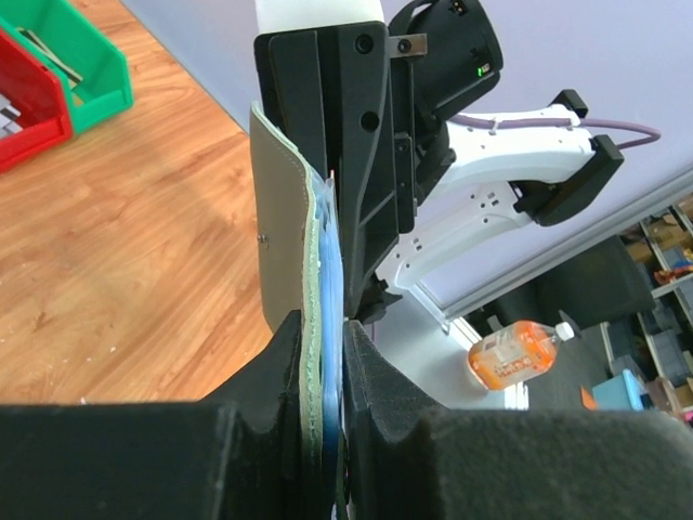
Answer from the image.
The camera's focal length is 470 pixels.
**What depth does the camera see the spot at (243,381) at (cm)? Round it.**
9

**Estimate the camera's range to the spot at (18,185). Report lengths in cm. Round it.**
49

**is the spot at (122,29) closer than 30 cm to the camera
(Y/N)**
N

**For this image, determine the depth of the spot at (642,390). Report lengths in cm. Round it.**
374

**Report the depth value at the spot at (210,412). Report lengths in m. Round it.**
0.03

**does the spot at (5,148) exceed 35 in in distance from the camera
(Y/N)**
N

